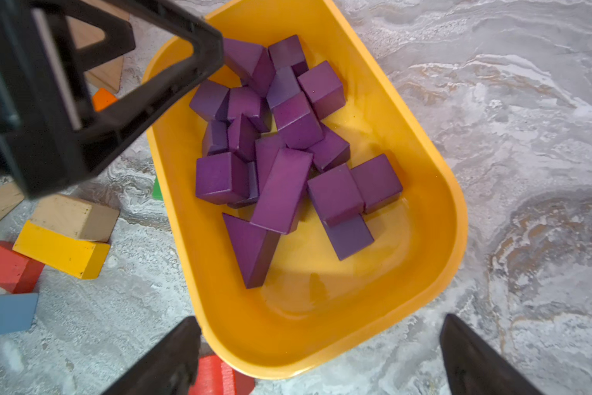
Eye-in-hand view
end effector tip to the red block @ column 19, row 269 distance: 0.311 m
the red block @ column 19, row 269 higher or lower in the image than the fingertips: higher
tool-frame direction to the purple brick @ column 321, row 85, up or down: up
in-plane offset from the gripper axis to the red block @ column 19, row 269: 0.274 m left, 0.087 m down
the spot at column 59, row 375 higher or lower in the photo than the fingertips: lower
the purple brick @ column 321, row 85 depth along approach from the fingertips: 0.164 m
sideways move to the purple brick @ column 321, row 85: 0.003 m right
